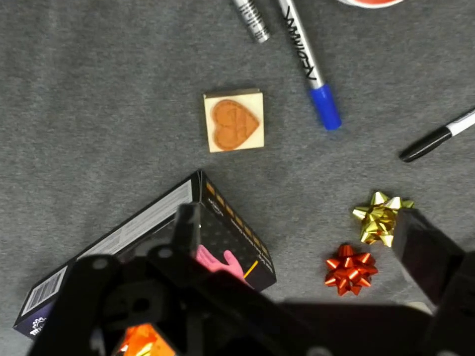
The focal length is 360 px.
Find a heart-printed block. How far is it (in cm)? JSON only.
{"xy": [235, 119], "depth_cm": 32.7}
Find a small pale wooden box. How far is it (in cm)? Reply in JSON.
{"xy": [248, 97], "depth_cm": 32.3}
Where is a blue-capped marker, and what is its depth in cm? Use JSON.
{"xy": [321, 95], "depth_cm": 33.0}
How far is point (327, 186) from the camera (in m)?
0.40
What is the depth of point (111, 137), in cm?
33.8
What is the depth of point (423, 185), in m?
0.42
